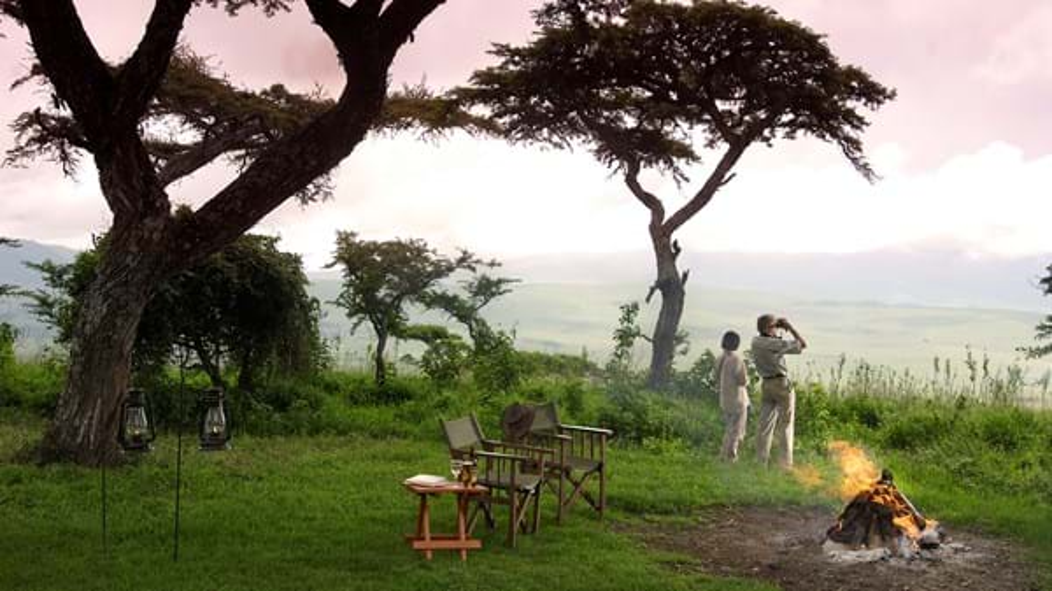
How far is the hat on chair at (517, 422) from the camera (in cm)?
845.3
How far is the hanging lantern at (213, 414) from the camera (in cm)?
596.1
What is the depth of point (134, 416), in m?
6.16
